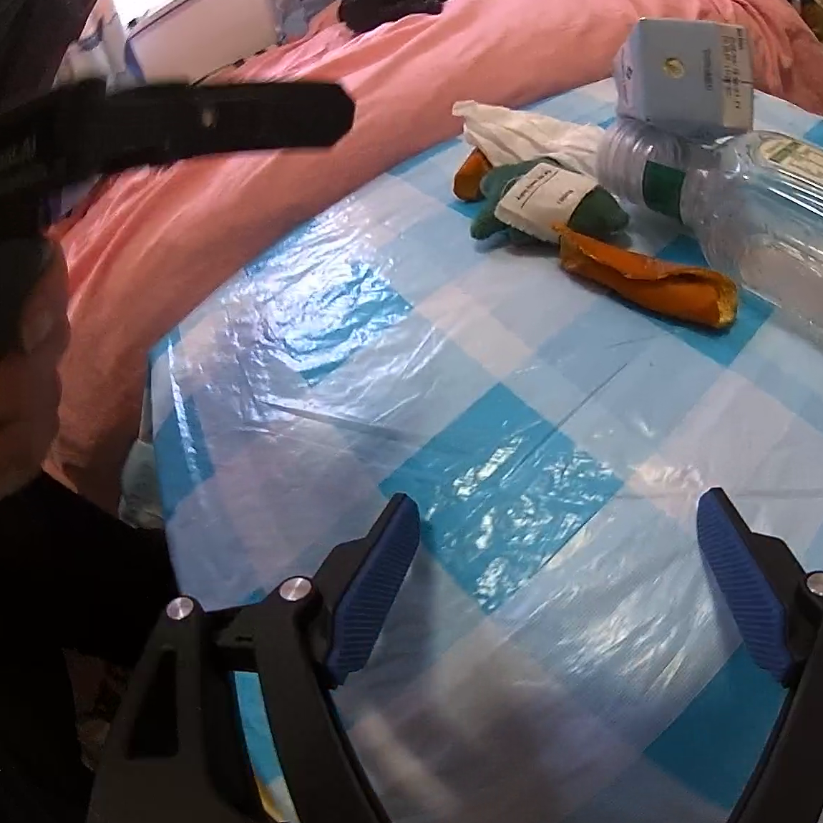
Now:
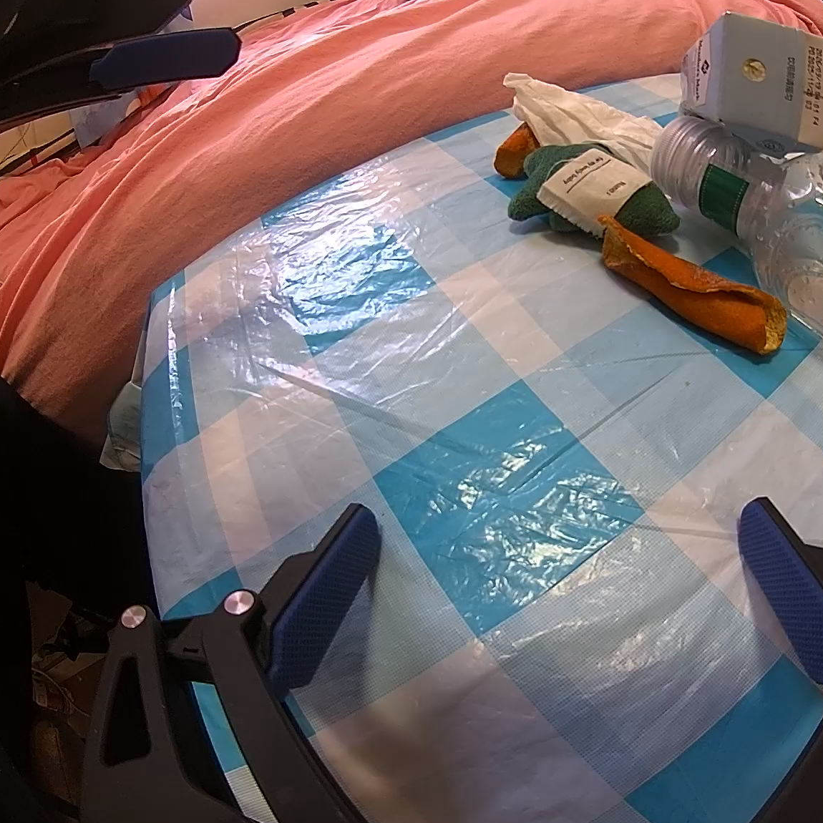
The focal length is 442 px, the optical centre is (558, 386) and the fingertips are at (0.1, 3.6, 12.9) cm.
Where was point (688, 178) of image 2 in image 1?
[630, 177]
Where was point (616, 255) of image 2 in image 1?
[572, 258]
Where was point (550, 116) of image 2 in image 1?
[499, 137]
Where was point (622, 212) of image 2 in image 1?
[573, 218]
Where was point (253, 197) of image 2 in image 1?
[234, 249]
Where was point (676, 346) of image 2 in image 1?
[637, 332]
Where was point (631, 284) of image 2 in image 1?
[590, 282]
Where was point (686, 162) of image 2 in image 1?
[627, 162]
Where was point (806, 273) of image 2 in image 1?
[755, 247]
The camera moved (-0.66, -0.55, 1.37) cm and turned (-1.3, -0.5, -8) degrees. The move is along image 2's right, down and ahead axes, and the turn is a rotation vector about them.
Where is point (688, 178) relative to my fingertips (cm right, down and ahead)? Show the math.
Same point in image 1: (630, 177)
Lens distortion: too large to triangulate
Depth by eye ≈ 15.3 cm
Right of the camera ≈ 5.1 cm
Down from the camera ≈ -8.1 cm
From the fingertips = (right, down, depth) - fingertips = (5.1, -8.1, 15.3) - (0.1, 3.6, 12.9) = (5.0, -11.7, 2.4) cm
Between the fingers? no
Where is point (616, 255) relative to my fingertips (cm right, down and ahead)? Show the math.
Same point in image 1: (572, 258)
Lens distortion: small
Without the rotation = (572, 258) rotated by (1.3, 0.5, 8) degrees = (594, 251)
Disparity in x = 594 - 616 = -22 px
Pixels from centre = 594 - 558 = 36 px
Depth = (focal length × move right - pixels from centre × move ahead) / disparity = (442 × (-0.66) - 36 × 1.37) / (-22) = (-291.72 - 49.32) / (-22) = -341.04 / (-22) = 15.5 cm
Right of the camera ≈ 2.1 cm
Down from the camera ≈ -4.8 cm
From the fingertips = (right, down, depth) - fingertips = (2.1, -4.8, 15.5) - (0.1, 3.6, 12.9) = (2.0, -8.4, 2.6) cm
Between the fingers? no
